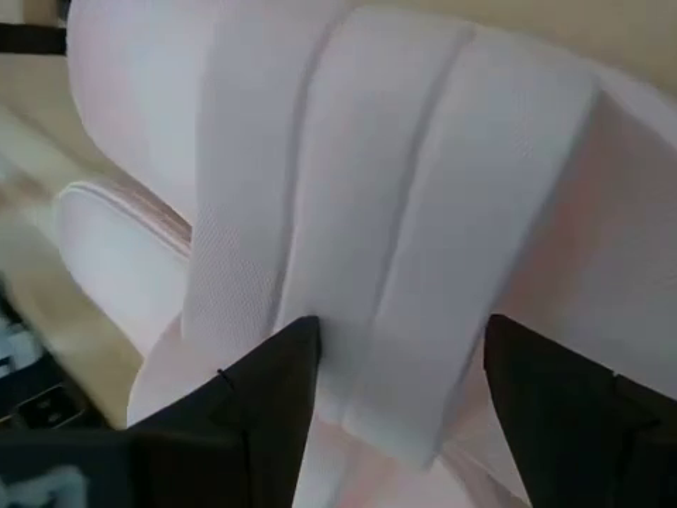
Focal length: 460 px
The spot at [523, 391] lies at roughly 8.2 centimetres from the camera.
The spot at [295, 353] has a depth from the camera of 8.4 centimetres.
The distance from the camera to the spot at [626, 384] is 6.8 centimetres.
